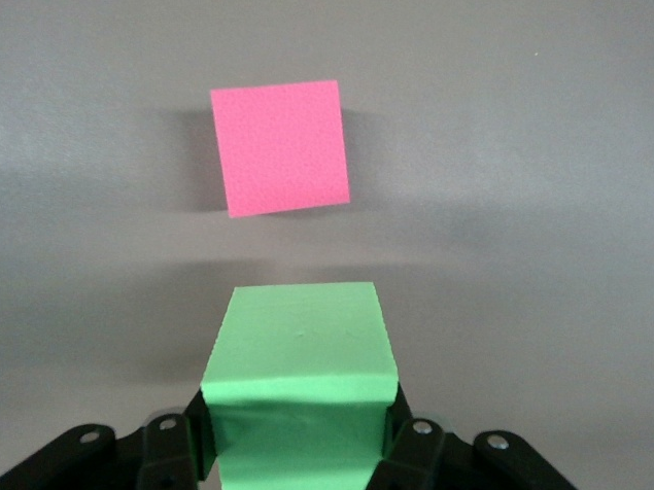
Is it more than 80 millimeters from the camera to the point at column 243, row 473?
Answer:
Yes.
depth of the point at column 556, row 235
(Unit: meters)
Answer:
0.299 meters.
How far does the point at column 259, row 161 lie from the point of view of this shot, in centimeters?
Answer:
18.8 centimeters.
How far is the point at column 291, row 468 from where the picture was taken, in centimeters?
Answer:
13.0 centimeters.
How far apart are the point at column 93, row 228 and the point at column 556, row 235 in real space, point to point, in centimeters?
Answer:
31.7 centimeters.
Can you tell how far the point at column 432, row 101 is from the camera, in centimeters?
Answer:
26.3 centimeters.
